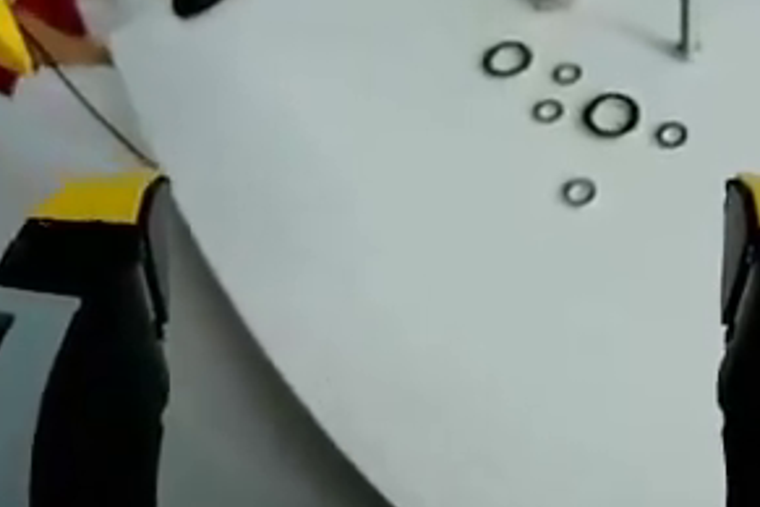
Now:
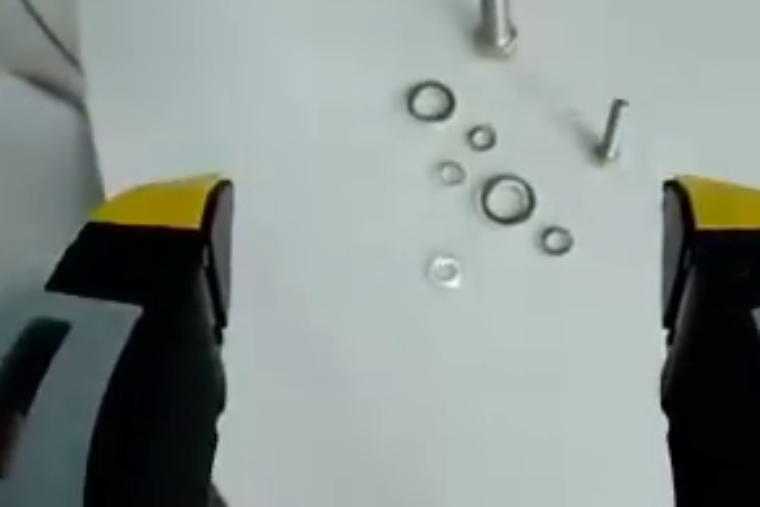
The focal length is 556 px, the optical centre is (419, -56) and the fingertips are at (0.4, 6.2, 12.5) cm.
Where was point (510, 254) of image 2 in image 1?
[630, 159]
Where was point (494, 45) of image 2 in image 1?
out of view
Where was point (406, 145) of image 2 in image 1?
[497, 99]
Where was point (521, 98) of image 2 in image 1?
[592, 31]
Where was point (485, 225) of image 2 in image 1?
[598, 141]
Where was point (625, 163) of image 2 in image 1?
[708, 46]
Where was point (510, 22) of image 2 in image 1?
out of view
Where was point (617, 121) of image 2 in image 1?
[689, 1]
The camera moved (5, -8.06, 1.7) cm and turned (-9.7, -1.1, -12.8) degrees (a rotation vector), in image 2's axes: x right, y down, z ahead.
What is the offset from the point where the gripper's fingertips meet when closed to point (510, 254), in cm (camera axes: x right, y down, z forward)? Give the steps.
Same point in image 1: (630, 159)
Lens distortion: too large to triangulate
Depth ~ 27.9 cm
Right of the camera ~ 5.2 cm
Down from the camera ~ 17.7 cm
Offset = (right, down, depth) - fingertips = (5.2, 17.7, 27.9) - (0.4, 6.2, 12.5) = (4.8, 11.5, 15.4) cm
If I closed now, would that point be between the fingertips? no
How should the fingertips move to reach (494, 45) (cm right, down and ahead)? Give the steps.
Same point in image 1: out of view, so can't triangulate
Depth ~ 38.4 cm
Right of the camera ~ 5.3 cm
Down from the camera ~ 7.1 cm
Offset = (right, down, depth) - fingertips = (5.3, 7.1, 38.4) - (0.4, 6.2, 12.5) = (4.9, 0.9, 25.9) cm
If I closed now, would that point be between the fingertips? no
